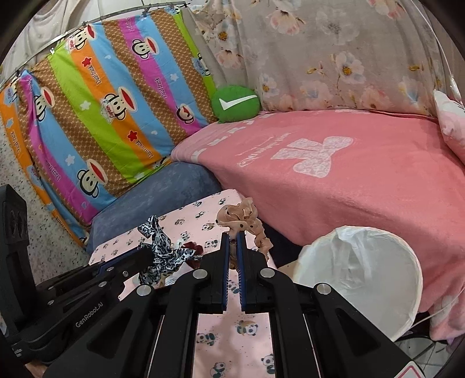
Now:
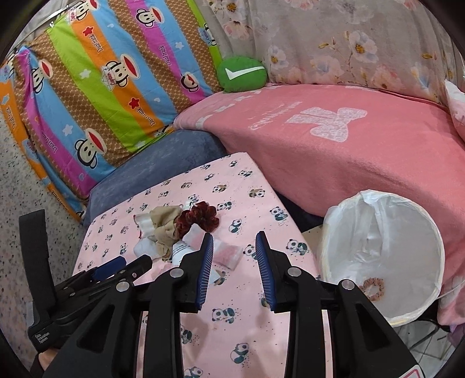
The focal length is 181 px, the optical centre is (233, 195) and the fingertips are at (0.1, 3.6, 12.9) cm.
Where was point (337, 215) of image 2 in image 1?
[310, 254]
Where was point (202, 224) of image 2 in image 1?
[190, 262]
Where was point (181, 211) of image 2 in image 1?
[172, 248]
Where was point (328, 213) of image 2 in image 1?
[302, 252]
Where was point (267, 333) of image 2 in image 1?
[241, 355]
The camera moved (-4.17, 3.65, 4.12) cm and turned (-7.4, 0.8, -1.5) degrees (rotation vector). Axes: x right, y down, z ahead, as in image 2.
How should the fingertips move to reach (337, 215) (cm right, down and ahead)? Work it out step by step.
In image 1: (310, 254)
Lens distortion: too large to triangulate
Estimated depth ~ 26.2 cm
Right of the camera ~ 17.2 cm
Down from the camera ~ 3.3 cm
Offset = (right, down, depth) - fingertips = (17.2, 3.3, 26.2) - (0.1, 3.6, 12.9) = (17.1, -0.3, 13.3) cm
Between the fingers? no
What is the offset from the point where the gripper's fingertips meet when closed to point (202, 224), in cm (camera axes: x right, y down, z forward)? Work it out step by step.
In image 1: (190, 262)
Lens distortion: too large to triangulate
Estimated depth ~ 32.5 cm
Right of the camera ~ -5.7 cm
Down from the camera ~ 5.1 cm
Offset = (right, down, depth) - fingertips = (-5.7, 5.1, 32.5) - (0.1, 3.6, 12.9) = (-5.8, 1.5, 19.6) cm
Between the fingers? no
